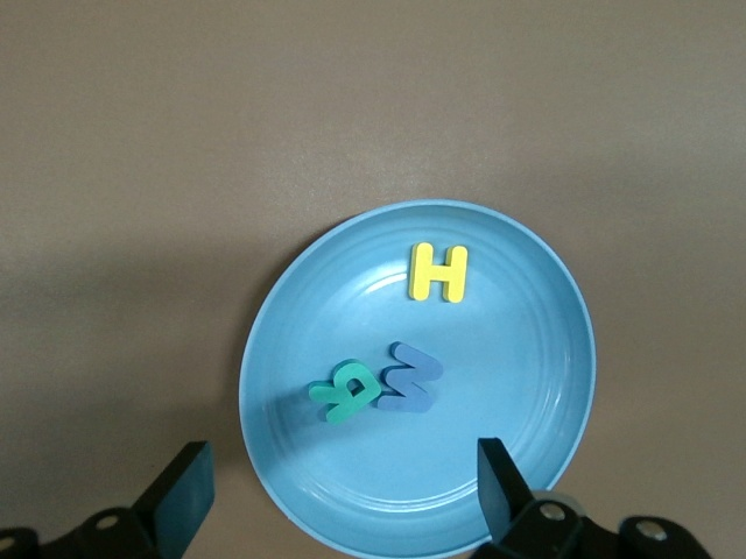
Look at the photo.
With the gripper as reference, the blue plate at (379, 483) sits to the right.
The distance from the camera to the blue plate comes out to 10 inches.
